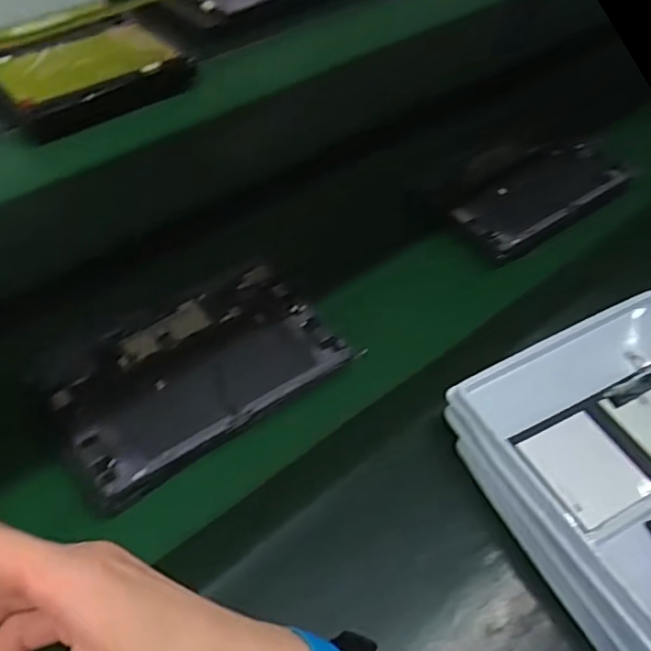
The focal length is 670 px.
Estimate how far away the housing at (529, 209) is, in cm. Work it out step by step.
Endpoints: (466, 237), (603, 154)
True size ≈ 20.4 cm
Apparent size = sqrt((603 - 466)^2 + (237 - 154)^2) = 160 px
Depth = focal length * true size / apparent size = 670 * 20.4 / 160 = 85.4 cm
